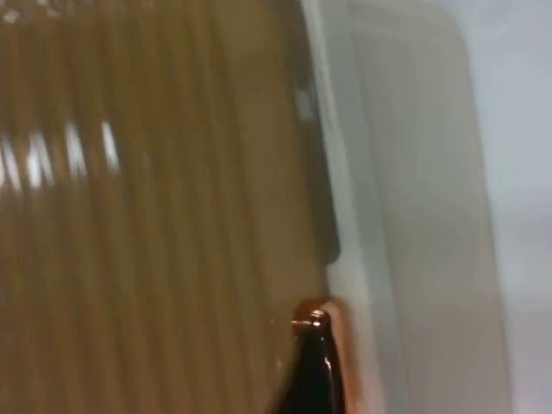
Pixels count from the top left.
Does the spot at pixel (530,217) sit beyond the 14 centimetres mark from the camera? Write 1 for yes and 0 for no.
1

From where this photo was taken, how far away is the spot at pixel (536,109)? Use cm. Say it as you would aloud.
twenty-four centimetres

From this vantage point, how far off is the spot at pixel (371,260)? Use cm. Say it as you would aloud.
seventeen centimetres

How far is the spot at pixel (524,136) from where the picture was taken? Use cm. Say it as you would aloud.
twenty-five centimetres

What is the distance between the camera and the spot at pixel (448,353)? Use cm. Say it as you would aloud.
twenty-six centimetres

